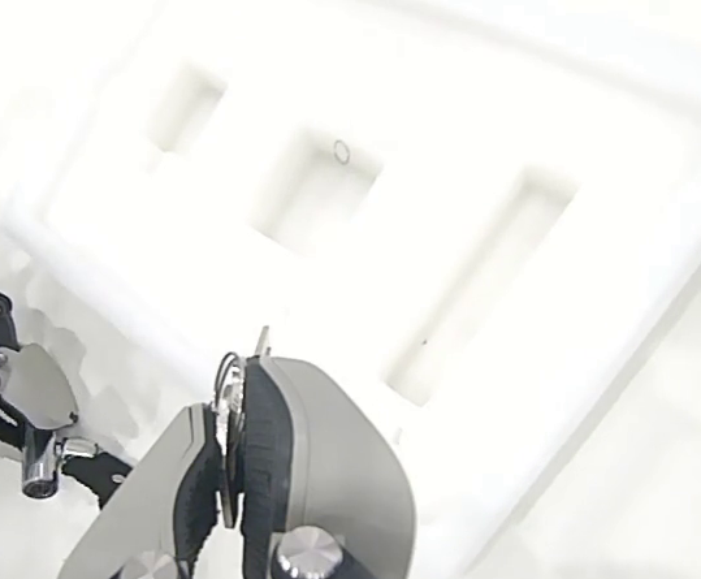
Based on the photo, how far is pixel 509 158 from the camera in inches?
10.34

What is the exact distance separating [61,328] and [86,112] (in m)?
0.124

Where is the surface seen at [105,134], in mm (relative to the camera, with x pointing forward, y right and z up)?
(339, -134, 83)

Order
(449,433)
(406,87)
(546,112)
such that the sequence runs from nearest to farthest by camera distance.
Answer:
(449,433), (546,112), (406,87)

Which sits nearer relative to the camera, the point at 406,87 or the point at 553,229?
the point at 553,229

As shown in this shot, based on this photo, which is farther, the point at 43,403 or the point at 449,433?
the point at 43,403

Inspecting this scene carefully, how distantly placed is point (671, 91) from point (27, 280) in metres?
0.350

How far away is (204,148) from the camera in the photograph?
0.317 m

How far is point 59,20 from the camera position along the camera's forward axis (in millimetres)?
439

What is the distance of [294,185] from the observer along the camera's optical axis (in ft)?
0.980

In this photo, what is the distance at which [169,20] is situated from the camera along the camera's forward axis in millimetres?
344

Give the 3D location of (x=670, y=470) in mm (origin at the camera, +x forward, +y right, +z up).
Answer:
(240, 119, -68)

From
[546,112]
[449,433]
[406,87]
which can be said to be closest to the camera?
[449,433]

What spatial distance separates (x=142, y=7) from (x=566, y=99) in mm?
226

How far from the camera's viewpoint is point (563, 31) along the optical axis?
267 mm

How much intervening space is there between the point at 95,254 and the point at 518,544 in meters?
0.245

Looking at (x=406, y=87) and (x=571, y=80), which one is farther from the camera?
(x=406, y=87)

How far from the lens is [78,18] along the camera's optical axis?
432mm

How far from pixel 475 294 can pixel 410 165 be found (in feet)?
0.205

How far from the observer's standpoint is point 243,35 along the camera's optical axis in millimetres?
328

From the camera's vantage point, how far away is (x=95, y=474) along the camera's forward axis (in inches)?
11.49

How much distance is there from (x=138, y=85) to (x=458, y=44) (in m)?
0.166

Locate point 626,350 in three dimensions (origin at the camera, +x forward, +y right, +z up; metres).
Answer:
(0.221, 0.090, -0.021)
